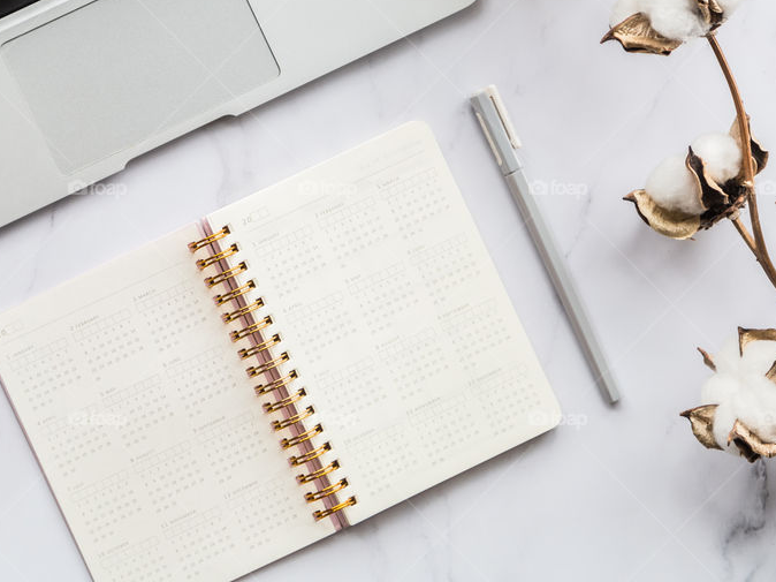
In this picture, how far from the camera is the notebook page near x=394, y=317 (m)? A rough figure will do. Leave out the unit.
0.50
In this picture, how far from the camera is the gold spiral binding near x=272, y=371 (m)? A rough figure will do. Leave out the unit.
0.49
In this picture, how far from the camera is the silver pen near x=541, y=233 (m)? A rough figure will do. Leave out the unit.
0.50
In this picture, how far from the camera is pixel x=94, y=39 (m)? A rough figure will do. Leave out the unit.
0.48
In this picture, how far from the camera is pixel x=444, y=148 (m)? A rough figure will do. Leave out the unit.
0.51
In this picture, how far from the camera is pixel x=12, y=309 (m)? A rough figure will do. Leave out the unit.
0.50
